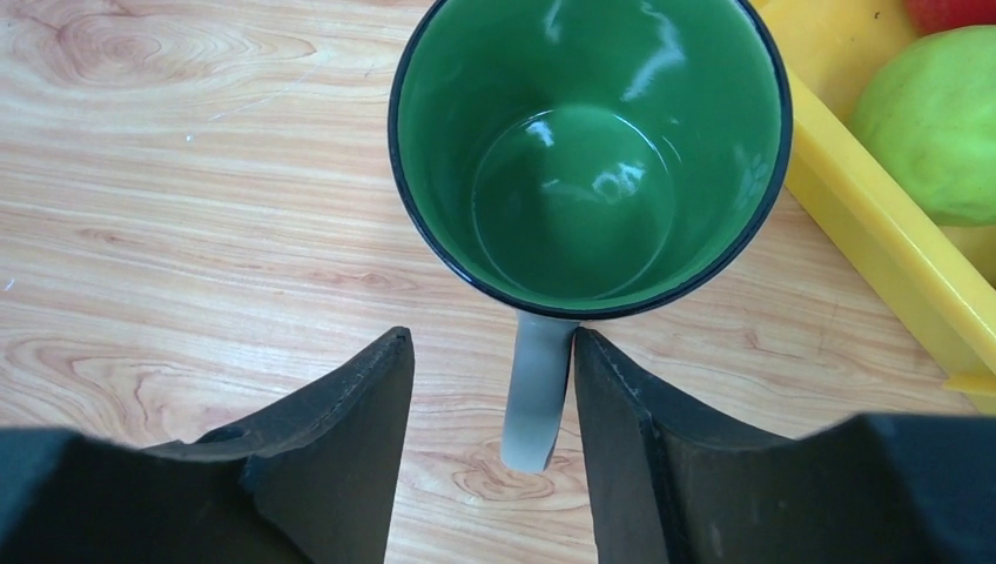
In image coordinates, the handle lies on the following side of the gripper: right.
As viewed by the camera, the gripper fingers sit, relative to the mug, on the left.
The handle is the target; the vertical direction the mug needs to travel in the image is down.
